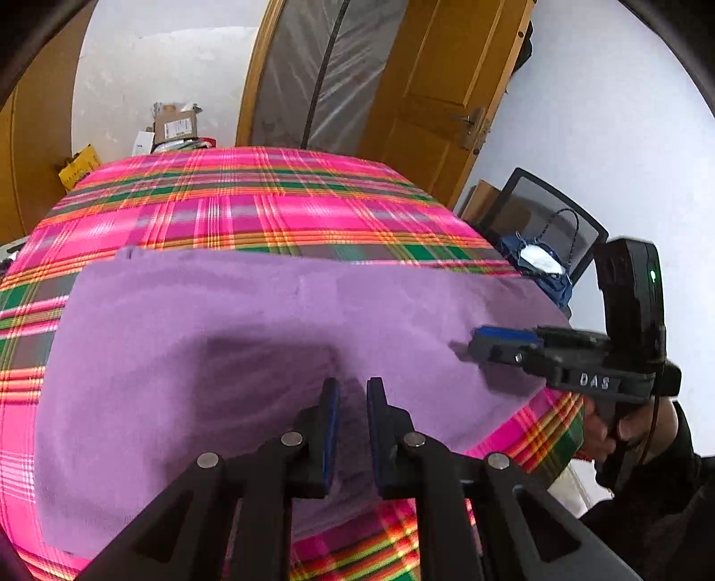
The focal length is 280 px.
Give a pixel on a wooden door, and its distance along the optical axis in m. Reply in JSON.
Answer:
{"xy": [446, 90], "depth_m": 0.831}

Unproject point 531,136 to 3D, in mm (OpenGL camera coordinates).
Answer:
(757, 759, -805)

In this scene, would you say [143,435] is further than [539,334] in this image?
No

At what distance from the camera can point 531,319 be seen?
290mm

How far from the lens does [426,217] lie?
0.435m

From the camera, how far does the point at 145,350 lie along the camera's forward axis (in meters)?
0.126

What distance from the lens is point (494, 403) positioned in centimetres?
18.6

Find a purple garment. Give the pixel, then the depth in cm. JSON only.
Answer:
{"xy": [233, 340], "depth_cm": 15.3}

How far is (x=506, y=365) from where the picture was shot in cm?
21.7

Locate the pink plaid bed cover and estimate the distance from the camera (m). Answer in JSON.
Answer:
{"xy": [268, 210], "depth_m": 0.315}

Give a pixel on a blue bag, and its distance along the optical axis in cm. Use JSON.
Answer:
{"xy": [544, 250], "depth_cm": 73.2}

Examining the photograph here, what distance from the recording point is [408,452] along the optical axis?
0.240 ft

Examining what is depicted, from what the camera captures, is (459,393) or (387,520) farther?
(459,393)

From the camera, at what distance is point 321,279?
0.214 metres

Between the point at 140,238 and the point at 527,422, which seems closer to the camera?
the point at 527,422

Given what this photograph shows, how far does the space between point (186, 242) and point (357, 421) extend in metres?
0.235

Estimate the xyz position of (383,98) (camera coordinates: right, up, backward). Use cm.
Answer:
(17.8, 132.9, -130.7)

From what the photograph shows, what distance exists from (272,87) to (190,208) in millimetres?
1466

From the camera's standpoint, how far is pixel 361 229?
33.8 centimetres

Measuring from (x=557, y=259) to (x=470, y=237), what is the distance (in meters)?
0.557

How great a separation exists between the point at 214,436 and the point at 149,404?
0.041 metres
